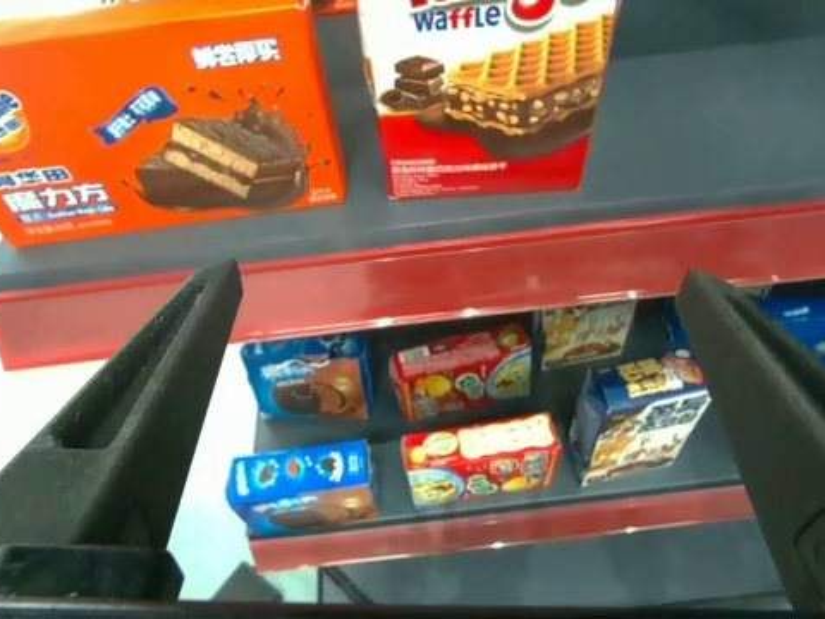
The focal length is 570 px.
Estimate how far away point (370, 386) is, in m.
0.602
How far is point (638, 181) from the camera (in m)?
0.276
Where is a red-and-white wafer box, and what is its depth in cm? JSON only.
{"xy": [483, 86], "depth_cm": 23.1}
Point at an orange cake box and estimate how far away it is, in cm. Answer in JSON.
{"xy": [121, 129], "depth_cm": 23.7}
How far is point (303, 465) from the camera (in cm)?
52.4
